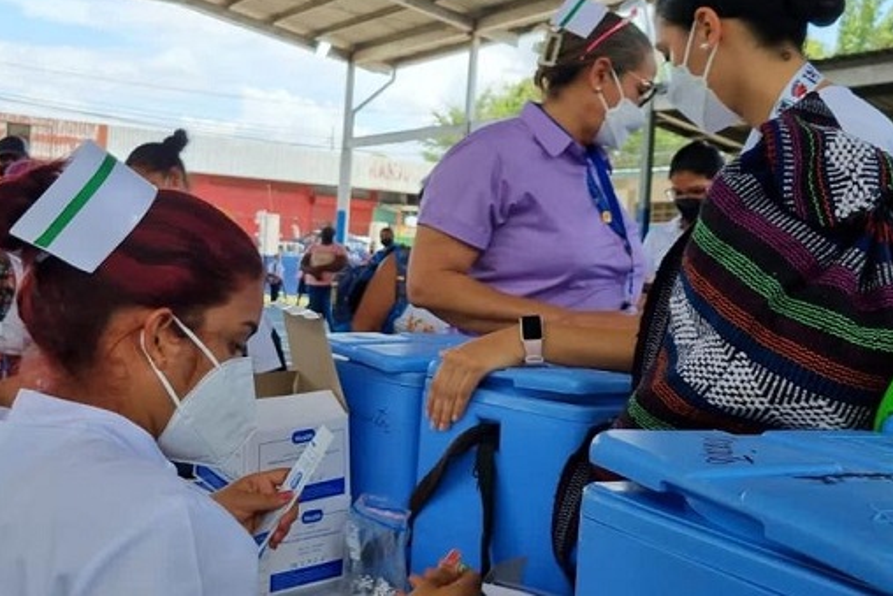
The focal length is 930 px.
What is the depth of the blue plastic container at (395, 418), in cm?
131.2
